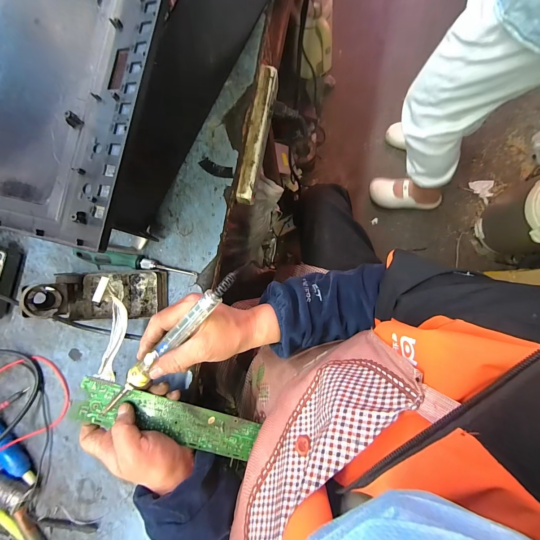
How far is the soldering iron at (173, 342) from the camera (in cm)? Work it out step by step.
Edges: (239, 272), (102, 413)
Real span across the line of sight ≈ 22.9 cm
Apparent span = sqrt((239 - 102)^2 + (413 - 272)^2) = 197 px
Focal length ≈ 280 px
Depth = focal length * real span / apparent span = 280 * 22.9 / 197 = 32.5 cm
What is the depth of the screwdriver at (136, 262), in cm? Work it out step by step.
Edges: (81, 259), (198, 273)
Real span across the line of sight ≈ 17.4 cm
Apparent span = sqrt((198 - 81)^2 + (273 - 259)^2) = 118 px
Depth = focal length * real span / apparent span = 280 * 17.4 / 118 = 41.3 cm
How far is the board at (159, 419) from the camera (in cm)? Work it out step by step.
Edges: (83, 397), (253, 446)
Real span across the line of sight ≈ 23.3 cm
Apparent span = sqrt((253 - 83)^2 + (446 - 397)^2) = 177 px
Depth = focal length * real span / apparent span = 280 * 23.3 / 177 = 36.9 cm
